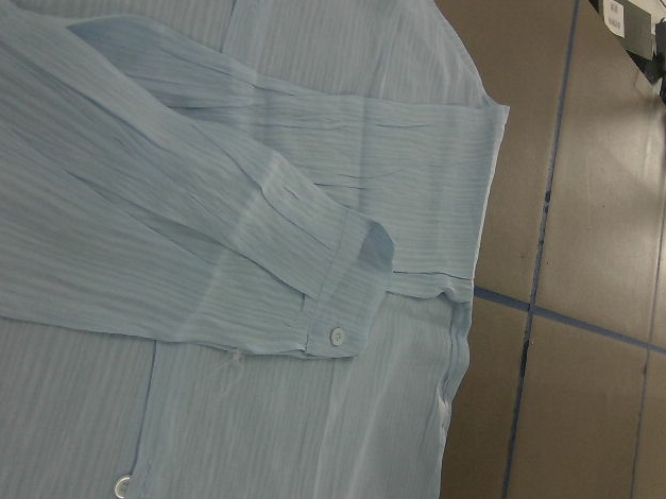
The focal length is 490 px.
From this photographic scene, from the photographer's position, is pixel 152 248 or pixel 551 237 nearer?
pixel 152 248

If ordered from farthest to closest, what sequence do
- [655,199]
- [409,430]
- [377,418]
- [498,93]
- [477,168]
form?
1. [655,199]
2. [498,93]
3. [477,168]
4. [409,430]
5. [377,418]

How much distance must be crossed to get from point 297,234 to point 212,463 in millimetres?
153

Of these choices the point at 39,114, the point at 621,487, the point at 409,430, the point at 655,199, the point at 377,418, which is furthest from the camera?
the point at 655,199

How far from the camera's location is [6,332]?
23.1 centimetres

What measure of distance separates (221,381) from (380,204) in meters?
0.180

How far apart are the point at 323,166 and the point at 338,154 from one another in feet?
0.055

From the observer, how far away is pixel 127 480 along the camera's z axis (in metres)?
0.267

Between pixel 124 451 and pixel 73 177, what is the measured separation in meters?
0.147

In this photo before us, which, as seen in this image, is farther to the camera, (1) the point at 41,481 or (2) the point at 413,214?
(2) the point at 413,214

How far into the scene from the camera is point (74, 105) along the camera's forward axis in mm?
235

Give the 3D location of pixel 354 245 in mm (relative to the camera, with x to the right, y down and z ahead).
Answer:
(16, -3, 364)

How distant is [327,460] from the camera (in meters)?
0.358

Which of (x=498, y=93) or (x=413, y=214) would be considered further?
(x=498, y=93)

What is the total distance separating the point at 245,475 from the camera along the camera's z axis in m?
0.316

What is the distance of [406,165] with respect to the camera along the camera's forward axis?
40.9 centimetres

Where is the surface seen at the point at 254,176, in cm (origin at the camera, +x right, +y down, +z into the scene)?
(-4.8, -4.4, 30.0)

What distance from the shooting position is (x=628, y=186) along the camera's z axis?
734 millimetres

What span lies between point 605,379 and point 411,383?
435 millimetres

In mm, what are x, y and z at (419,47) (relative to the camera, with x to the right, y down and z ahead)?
(73, -171, 418)

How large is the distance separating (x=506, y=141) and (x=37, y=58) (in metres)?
0.428

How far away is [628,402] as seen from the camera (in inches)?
30.06

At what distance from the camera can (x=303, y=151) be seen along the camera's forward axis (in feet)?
1.113
